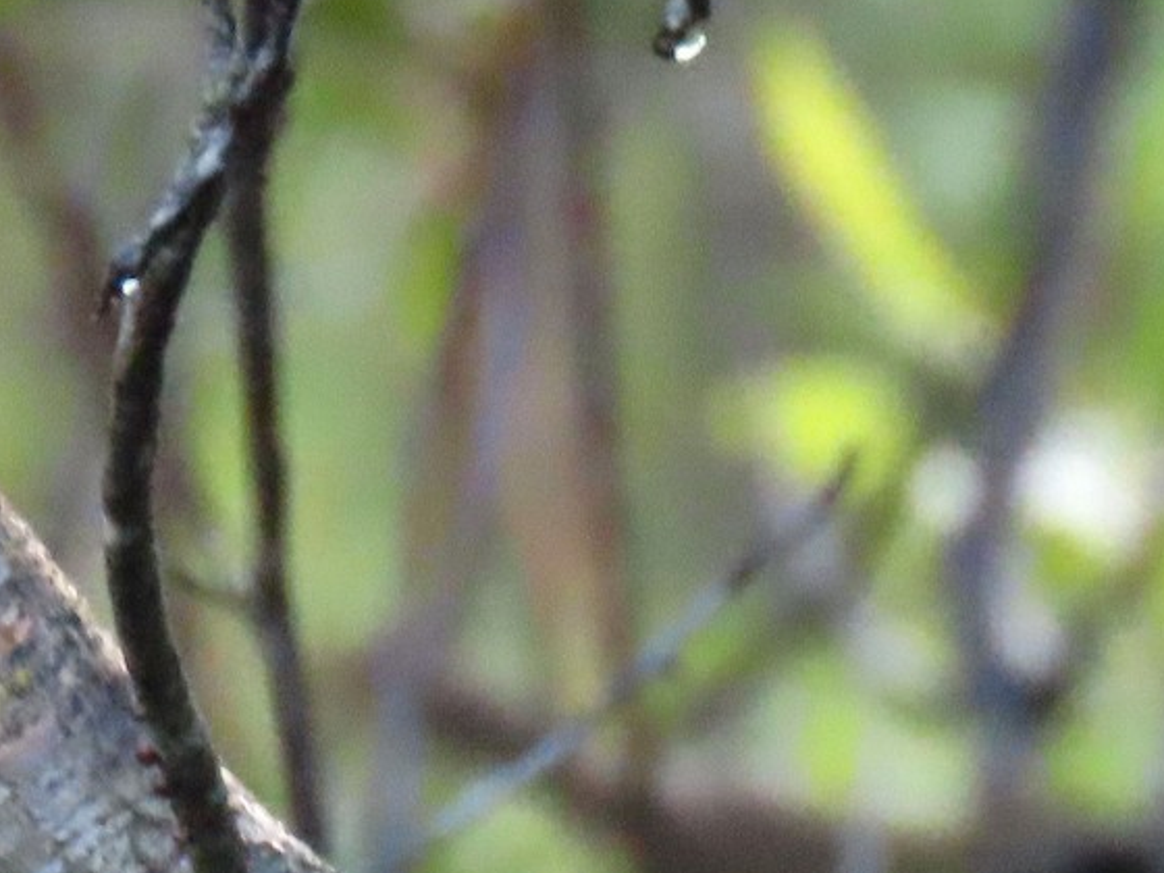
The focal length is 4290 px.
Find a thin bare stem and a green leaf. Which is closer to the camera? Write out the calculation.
Thin bare stem: at (624, 682), depth ≈ 43.2 cm
Green leaf: at (861, 198), depth ≈ 63.6 cm
Depths: 43.2 < 63.6
Closer to the camera: thin bare stem
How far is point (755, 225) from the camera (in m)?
0.930
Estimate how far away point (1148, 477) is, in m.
0.672
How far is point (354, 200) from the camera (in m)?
0.848
